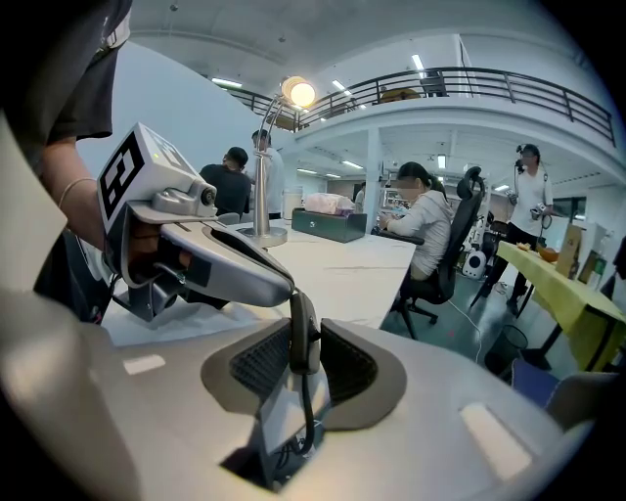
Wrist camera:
**I want to know how far the surface at 292,246 is from the camera.
Options: 0.2 meters | 0.4 meters | 0.1 meters**
0.4 meters

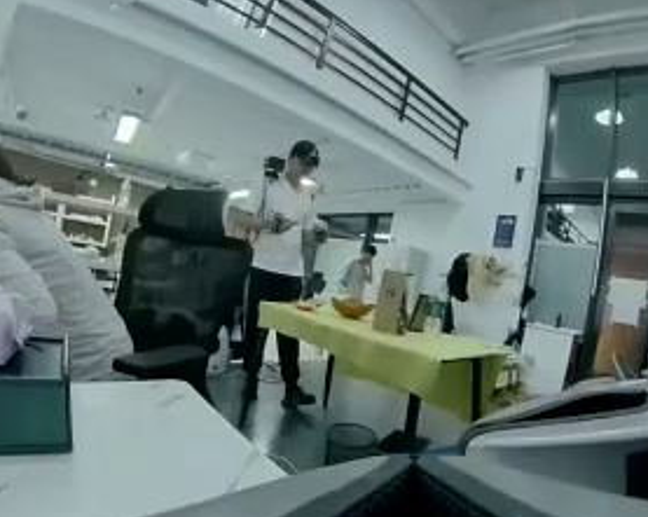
**I want to know how far the surface at 230,457 is from the camera.
Options: 0.7 meters | 0.3 meters**
0.3 meters

